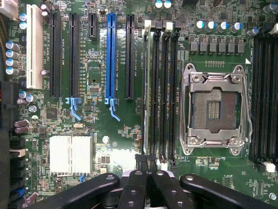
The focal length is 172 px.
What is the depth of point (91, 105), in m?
0.192
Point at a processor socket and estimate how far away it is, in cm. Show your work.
Pixel: (215, 109)
Edge pixels: (215, 147), (215, 72)
Span in the image = 147 - 72 = 75 px
Real span ≈ 8.3 cm
Depth = focal length * real span / span in the image = 172 * 8.3 / 75 = 19.0 cm
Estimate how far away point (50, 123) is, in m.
0.192
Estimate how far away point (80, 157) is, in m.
0.185
